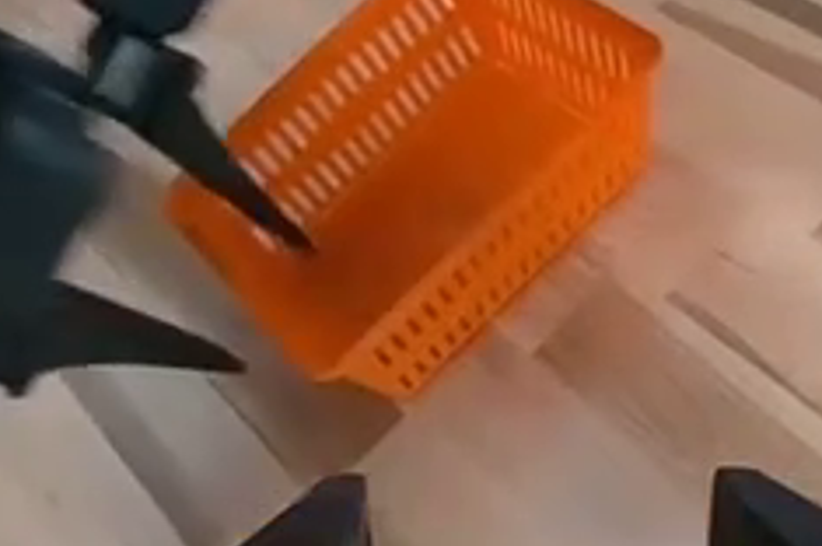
**Question:** Jaw opening for the basket located at (x=442, y=141), in m? Answer in JSON.
**Answer:** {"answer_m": 0.117}

**Question:** Longest side of the basket located at (x=442, y=141) — how long, in m? Answer in JSON.
**Answer:** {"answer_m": 0.168}

**Question:** i need the depth for the basket located at (x=442, y=141)
[m] Answer in JSON.
**Answer:** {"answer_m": 0.453}

